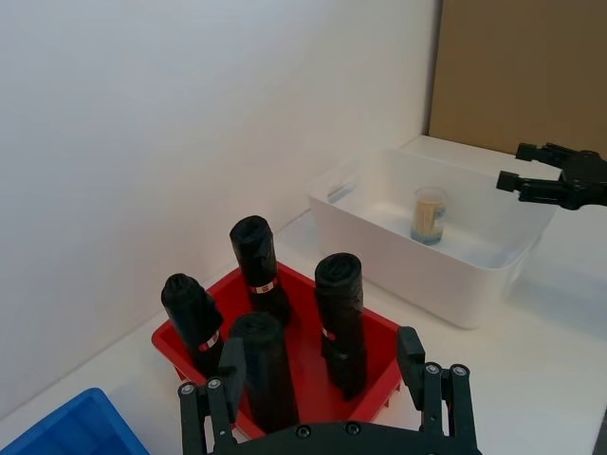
Input: What's the distance to the surface at [461, 17] from the camera position?
Output: 79.0 cm
Input: Tell me the distance from the viewpoint to the surface at [369, 354].
Output: 43.1 cm
Input: What's the depth of the surface at [212, 280] in this frame?
Output: 59.5 cm
